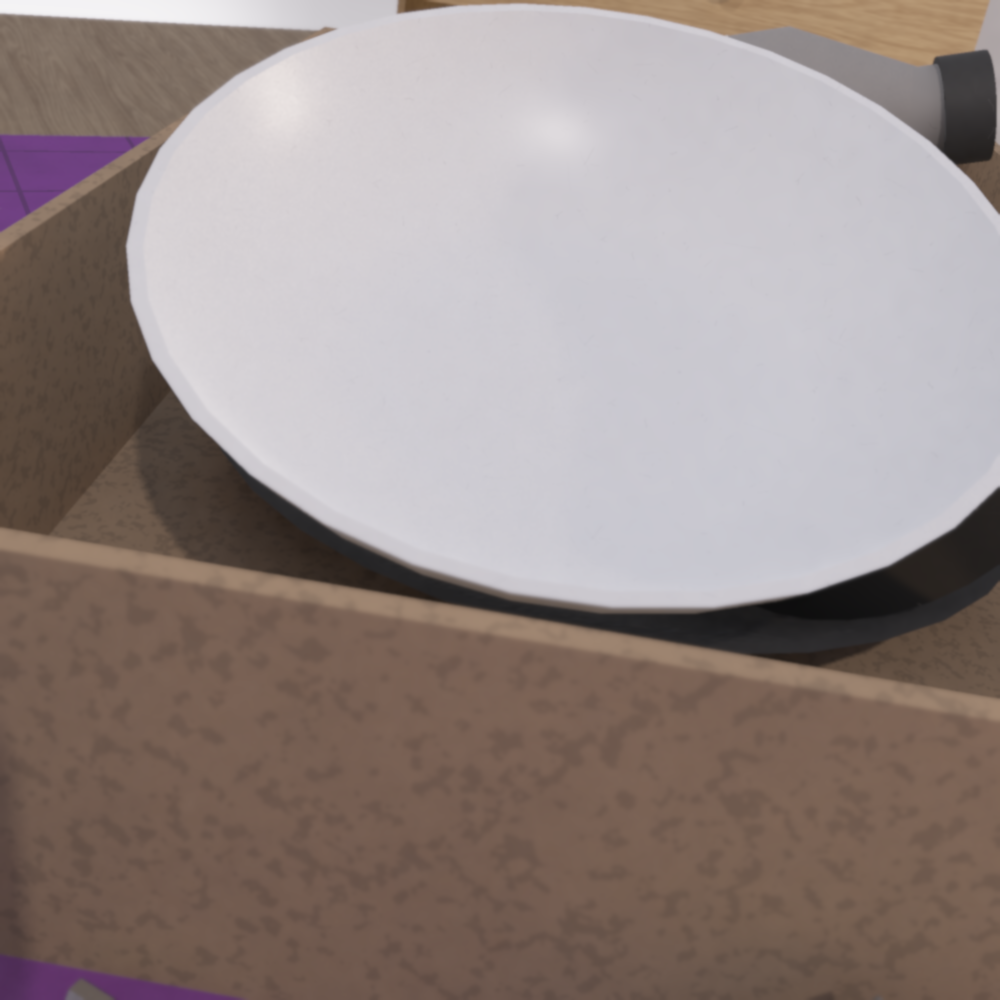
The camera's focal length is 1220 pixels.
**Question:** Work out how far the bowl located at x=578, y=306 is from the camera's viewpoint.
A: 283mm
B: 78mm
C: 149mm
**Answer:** A

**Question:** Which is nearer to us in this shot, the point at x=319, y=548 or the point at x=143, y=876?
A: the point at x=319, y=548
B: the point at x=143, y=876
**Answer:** B

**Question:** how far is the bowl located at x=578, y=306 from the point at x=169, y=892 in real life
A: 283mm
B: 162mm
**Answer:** B

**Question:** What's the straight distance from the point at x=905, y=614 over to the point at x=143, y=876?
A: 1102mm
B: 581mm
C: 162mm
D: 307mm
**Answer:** C

